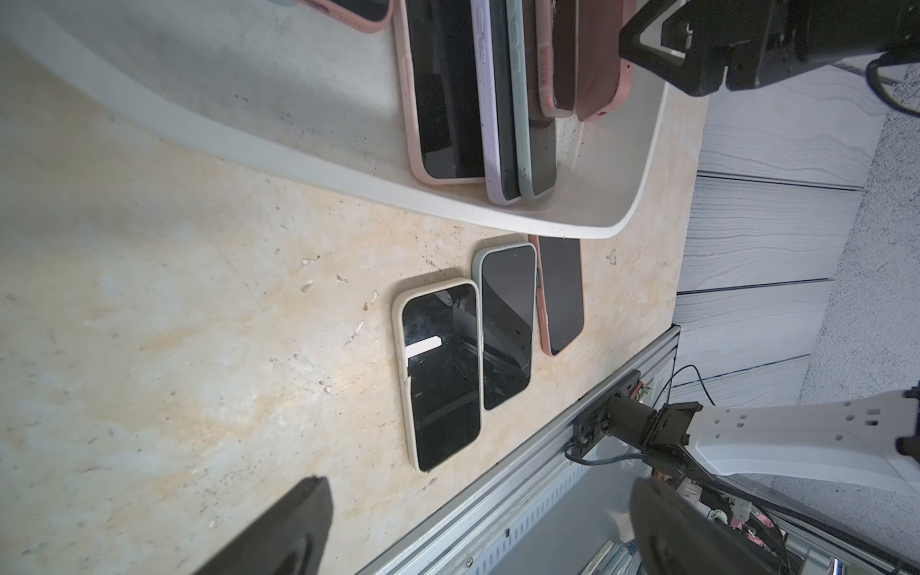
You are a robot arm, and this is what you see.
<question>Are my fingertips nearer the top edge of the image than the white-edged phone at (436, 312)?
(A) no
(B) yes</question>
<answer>A</answer>
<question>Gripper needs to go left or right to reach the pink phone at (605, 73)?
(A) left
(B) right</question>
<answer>B</answer>
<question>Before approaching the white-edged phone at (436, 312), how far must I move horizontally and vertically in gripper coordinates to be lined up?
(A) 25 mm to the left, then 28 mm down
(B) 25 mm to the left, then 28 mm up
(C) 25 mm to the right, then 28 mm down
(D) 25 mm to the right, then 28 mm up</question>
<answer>A</answer>
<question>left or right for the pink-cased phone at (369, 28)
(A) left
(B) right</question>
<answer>A</answer>
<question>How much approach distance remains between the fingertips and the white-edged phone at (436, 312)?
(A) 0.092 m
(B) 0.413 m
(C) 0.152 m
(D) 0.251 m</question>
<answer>C</answer>
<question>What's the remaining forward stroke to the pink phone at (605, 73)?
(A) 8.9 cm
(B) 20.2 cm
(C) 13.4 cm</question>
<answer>B</answer>
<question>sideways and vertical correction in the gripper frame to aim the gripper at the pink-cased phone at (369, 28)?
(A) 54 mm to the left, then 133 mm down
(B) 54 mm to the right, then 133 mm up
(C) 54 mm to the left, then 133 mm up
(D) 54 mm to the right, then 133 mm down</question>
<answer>C</answer>
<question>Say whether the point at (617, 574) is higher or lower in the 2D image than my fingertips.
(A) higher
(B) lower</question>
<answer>B</answer>
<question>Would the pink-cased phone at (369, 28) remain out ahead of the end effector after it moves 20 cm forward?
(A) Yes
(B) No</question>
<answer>B</answer>
